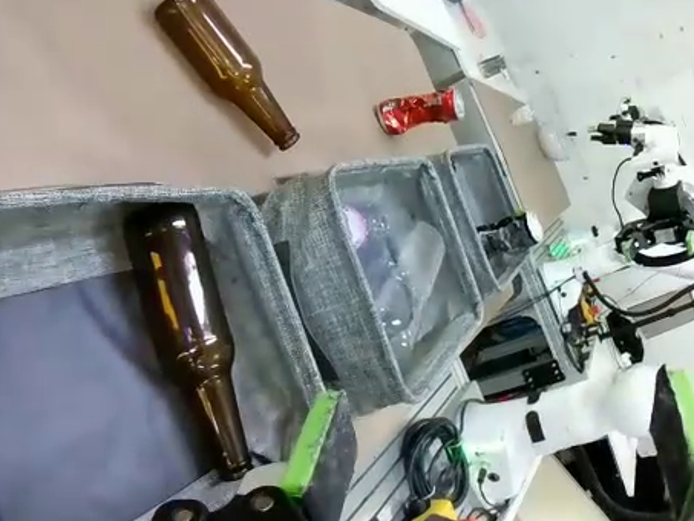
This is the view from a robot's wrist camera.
Is the Bottle basket at column 2, row 245 farther from the camera than the brown bottle at column 189, row 331, or is it the other way around?
Options: the Bottle basket | the brown bottle
Answer: the brown bottle
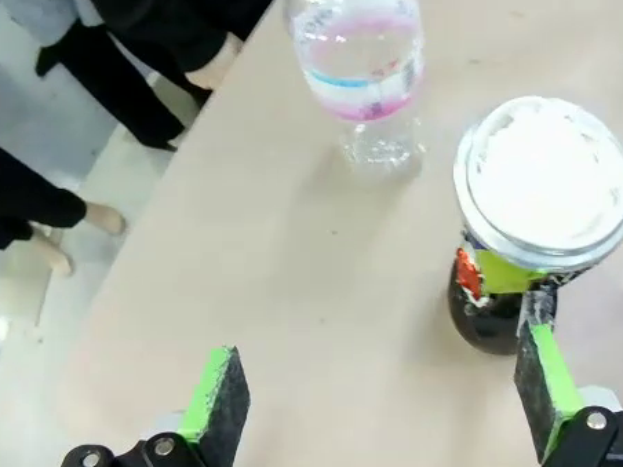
Is the point at column 503, row 342 farther from the camera than the upright grey-black can at column 536, row 210, or is it the other way around?
Options: the upright grey-black can at column 536, row 210 | the point at column 503, row 342
Answer: the point at column 503, row 342
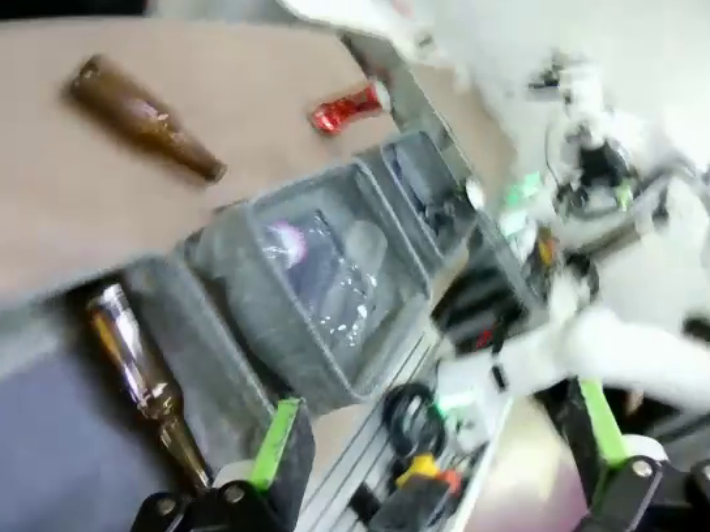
Is the point at column 679, row 90 farther from the camera than the red can at column 346, row 107, or is it the other way around?
Options: the red can at column 346, row 107 | the point at column 679, row 90
Answer: the point at column 679, row 90
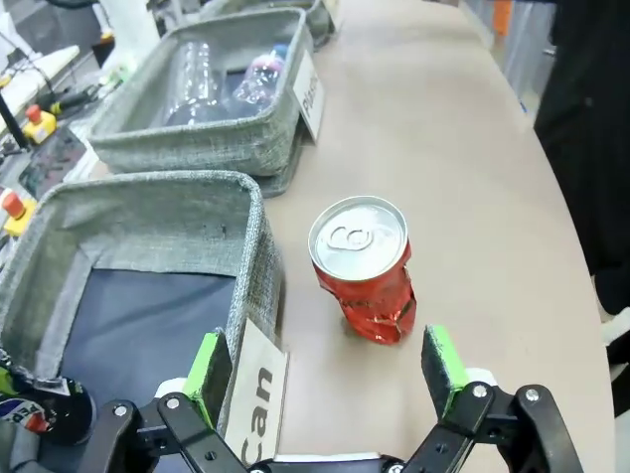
Is the point at column 267, row 13 farther from the camera than the red crushed can at column 362, row 265, or is it the other way around?
Options: the point at column 267, row 13 | the red crushed can at column 362, row 265
Answer: the point at column 267, row 13
